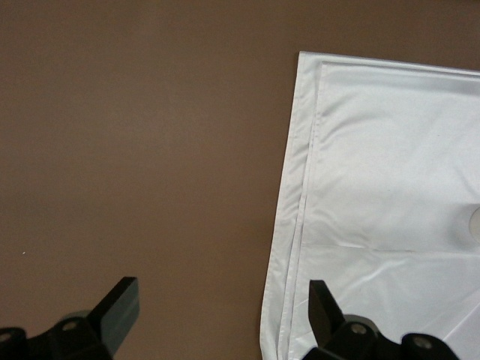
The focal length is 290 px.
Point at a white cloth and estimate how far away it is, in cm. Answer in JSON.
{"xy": [379, 196], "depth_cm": 57.5}
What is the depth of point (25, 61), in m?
0.56
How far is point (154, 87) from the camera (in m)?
0.56
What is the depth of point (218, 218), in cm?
58.8
